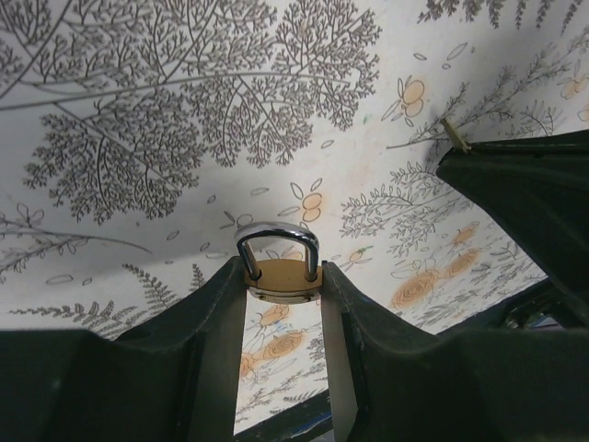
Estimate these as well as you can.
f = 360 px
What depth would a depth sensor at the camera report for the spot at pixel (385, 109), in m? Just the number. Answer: 0.145
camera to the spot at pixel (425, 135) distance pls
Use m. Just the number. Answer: 0.164
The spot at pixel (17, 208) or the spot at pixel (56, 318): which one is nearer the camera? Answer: spot at pixel (17, 208)
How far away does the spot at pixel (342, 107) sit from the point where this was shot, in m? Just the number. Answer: 0.135
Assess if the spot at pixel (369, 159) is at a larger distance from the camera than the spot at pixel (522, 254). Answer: no
